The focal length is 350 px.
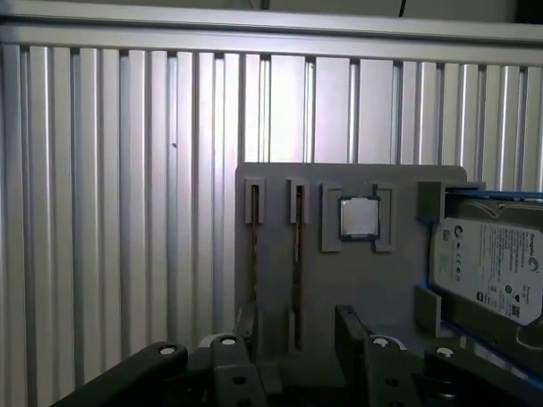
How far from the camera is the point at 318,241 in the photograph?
306 millimetres

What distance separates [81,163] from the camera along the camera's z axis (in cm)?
29.7

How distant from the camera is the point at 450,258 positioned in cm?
28.1

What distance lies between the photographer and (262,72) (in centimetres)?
30.5

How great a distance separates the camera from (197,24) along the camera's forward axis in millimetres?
297

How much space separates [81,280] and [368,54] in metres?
0.317

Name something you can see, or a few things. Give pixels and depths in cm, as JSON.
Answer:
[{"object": "silver hard drive", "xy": [490, 268], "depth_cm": 23.7}, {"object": "grey holder", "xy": [280, 188], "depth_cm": 30.1}, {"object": "processor chip", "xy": [360, 216], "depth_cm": 29.7}]

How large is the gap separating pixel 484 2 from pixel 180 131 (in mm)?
307

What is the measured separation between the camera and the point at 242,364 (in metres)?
0.095

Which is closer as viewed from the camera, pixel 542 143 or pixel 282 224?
pixel 282 224

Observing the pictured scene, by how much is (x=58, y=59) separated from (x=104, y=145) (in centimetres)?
7.9

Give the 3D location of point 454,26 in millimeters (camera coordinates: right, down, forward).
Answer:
(164, -158, 313)

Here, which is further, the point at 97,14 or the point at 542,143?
the point at 542,143

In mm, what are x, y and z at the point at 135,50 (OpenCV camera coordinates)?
(-114, -129, 296)

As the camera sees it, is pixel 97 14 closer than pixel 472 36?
Yes

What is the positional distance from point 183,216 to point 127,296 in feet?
0.277

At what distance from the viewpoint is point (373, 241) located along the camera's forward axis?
306 mm

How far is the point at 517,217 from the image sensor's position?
0.214m
